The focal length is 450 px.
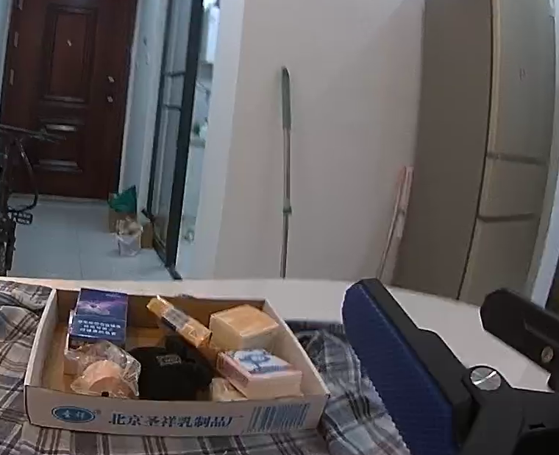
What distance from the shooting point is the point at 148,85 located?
339.6 cm

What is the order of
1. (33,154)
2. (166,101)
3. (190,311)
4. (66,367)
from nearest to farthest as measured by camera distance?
(66,367)
(190,311)
(166,101)
(33,154)

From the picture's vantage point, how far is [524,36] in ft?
5.419

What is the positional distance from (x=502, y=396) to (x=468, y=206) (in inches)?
74.99

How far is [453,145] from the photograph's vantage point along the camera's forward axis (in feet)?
6.194

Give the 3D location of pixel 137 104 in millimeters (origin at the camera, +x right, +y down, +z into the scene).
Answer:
(-1228, -1065, 3697)

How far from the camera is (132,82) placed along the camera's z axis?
383.2cm

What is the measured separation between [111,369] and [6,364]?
0.122 m

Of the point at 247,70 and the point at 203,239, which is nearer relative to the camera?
the point at 247,70

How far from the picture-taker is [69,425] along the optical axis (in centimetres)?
29.4

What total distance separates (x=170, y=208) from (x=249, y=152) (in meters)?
1.249

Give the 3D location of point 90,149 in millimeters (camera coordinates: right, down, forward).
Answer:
(-1759, -709, 3913)

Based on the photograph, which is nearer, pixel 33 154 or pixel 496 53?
pixel 496 53

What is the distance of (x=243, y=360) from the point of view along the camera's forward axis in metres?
0.392

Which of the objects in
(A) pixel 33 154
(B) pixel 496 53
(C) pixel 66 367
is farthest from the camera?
(A) pixel 33 154

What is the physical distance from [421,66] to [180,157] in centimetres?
152.0

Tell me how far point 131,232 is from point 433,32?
228.2 centimetres

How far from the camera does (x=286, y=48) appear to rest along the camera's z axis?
1.690 metres

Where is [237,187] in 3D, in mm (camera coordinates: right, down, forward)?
(-163, -154, 1734)

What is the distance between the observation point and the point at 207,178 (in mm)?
1889

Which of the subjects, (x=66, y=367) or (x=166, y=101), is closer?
(x=66, y=367)

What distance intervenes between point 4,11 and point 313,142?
9.919 ft

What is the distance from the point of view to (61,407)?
28.7 centimetres
